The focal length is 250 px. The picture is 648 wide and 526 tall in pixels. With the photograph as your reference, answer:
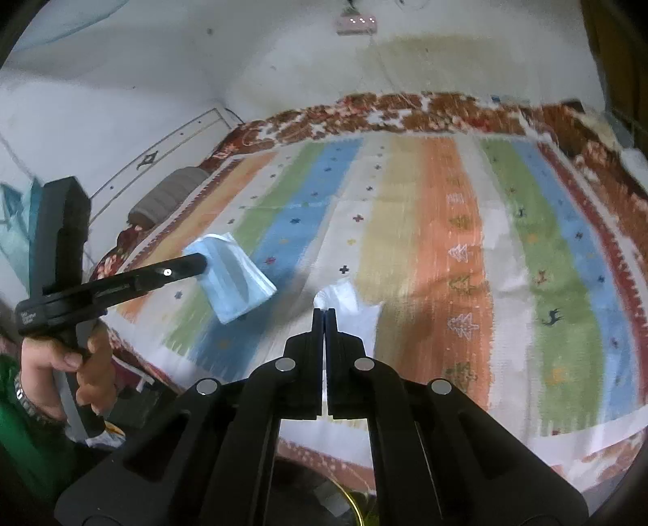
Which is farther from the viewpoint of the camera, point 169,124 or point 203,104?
point 203,104

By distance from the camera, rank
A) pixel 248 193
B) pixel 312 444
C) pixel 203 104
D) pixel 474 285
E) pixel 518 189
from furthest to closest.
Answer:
pixel 203 104
pixel 248 193
pixel 518 189
pixel 474 285
pixel 312 444

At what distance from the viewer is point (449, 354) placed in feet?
0.809

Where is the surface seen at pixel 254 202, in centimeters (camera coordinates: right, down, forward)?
(-18.0, -14.6, 64.8)

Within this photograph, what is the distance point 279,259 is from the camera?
45.2cm

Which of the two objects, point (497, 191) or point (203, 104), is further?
point (203, 104)

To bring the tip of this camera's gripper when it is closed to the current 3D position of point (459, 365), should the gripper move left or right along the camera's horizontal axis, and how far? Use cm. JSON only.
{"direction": "right", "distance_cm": 15.7}

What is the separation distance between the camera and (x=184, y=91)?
1.035 m

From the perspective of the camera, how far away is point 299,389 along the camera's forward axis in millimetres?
71

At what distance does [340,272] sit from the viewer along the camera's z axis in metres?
0.392

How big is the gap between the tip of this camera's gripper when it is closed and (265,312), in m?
0.264

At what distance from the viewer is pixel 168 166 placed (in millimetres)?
1036

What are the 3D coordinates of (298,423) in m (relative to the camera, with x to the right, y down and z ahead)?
(-0.027, 0.192, 0.238)

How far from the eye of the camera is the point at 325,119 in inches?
39.42

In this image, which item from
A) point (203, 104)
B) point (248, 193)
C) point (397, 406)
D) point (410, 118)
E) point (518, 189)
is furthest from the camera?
point (203, 104)

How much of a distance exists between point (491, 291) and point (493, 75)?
3.236 feet

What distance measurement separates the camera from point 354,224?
45.7 centimetres

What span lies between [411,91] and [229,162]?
0.879 metres

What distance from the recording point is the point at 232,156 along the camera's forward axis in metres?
1.074

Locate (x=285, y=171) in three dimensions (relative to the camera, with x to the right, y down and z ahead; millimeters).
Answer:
(-111, -263, 740)

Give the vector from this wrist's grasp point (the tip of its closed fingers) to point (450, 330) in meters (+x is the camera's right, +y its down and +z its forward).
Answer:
(0.158, 0.056, 0.138)

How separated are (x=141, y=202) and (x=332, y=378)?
1138mm

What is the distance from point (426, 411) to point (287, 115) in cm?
134.5

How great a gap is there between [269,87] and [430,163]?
3.395ft

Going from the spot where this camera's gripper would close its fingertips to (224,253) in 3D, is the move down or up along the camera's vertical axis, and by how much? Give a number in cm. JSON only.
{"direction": "up", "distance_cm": 3.9}

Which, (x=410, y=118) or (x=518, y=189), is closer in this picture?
(x=518, y=189)

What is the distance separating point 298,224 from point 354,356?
445mm
